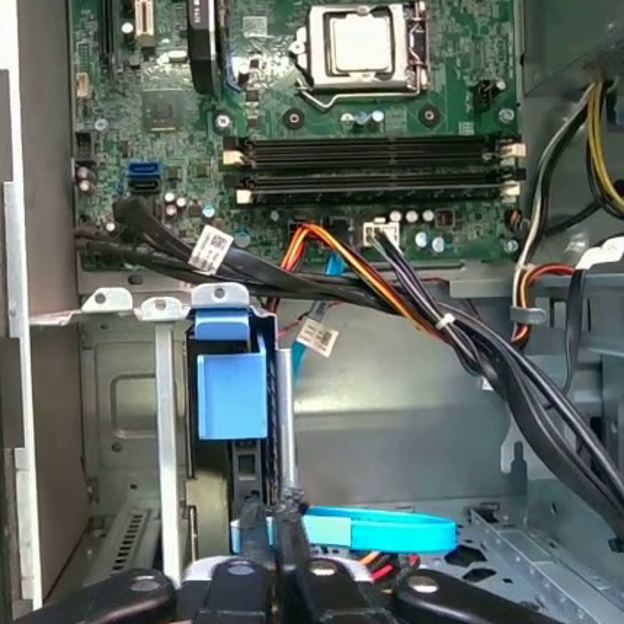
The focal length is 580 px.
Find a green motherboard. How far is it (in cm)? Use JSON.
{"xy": [141, 114], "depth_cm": 31.3}
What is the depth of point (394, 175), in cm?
30.6
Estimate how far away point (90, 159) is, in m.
0.31
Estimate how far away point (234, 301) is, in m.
0.17
